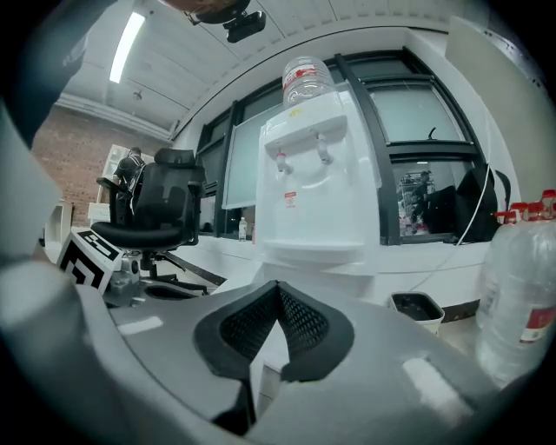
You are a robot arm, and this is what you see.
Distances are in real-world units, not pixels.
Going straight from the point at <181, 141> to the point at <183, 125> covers 1.4 feet.
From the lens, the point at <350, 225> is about 0.8 feet away.
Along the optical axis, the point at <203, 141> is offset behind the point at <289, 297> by 6.5 feet.
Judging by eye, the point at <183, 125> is 6.5 feet from the camera.
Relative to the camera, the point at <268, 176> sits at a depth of 1.2 feet.
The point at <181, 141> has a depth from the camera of 6.4 feet.
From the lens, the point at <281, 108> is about 4.2 feet away.
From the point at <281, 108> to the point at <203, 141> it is 5.4 feet.
